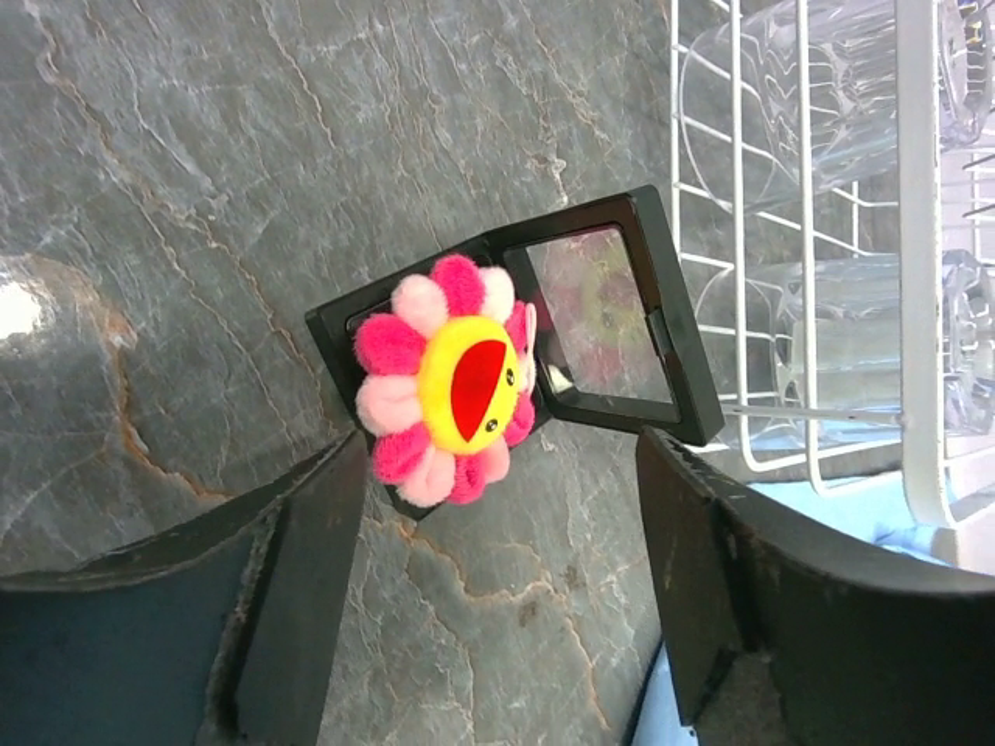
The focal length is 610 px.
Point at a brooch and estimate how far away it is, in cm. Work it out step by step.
Pixel: (446, 379)
Edges: (445, 257), (445, 501)
Size in pixels = 501 − 257 = 244 px
Real size ≈ 6.9 cm
Distance = focal length × real size / size in pixels = 610 × 6.9 / 244 = 17.2 cm
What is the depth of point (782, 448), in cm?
25.3
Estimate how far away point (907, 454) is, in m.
0.173
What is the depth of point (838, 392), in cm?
23.5
